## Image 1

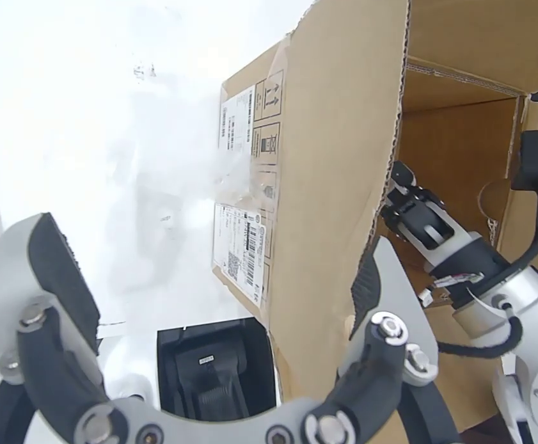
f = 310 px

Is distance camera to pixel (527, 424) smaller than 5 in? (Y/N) N
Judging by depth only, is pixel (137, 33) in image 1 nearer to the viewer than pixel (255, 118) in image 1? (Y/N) N
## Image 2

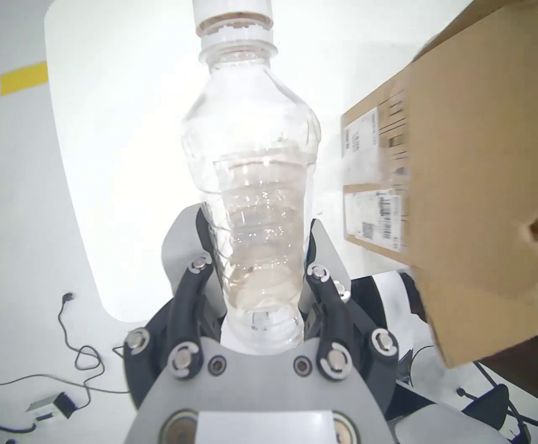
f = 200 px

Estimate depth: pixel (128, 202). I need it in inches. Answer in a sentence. That's 13.5 in.
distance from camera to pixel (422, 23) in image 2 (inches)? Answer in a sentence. The depth is 13.9 in.
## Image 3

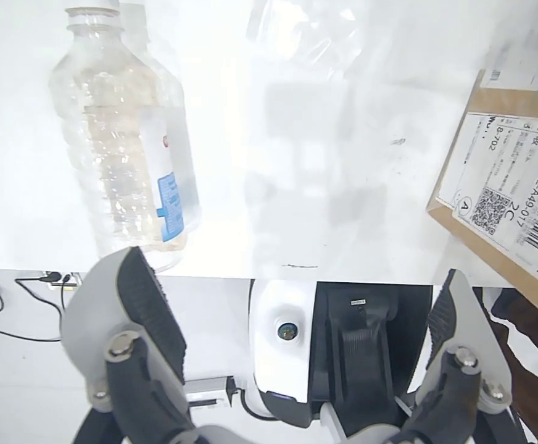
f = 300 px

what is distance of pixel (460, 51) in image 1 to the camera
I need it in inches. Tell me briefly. About 10.7 in from the camera.
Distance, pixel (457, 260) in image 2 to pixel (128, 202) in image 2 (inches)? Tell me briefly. About 18.1 in, straight-line.
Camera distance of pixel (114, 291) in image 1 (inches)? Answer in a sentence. It's roughly 13.6 in from the lens.
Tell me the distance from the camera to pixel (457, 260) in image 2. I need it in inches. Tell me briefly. 7.4 in from the camera.
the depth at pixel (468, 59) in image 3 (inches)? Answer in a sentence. I'd say 8.8 in.
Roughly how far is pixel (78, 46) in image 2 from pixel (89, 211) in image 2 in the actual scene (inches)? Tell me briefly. Close to 10.9 in.
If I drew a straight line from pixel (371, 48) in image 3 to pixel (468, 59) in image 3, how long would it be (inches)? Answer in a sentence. The distance is about 3.2 in.
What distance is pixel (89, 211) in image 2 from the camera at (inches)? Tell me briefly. Depth: 13.2 in.
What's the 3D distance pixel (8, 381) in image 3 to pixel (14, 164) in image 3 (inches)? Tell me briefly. Straight line: 57.0 in.
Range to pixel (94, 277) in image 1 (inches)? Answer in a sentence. I'd estimate 13.0 in.
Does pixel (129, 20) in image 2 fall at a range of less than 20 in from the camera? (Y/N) Y
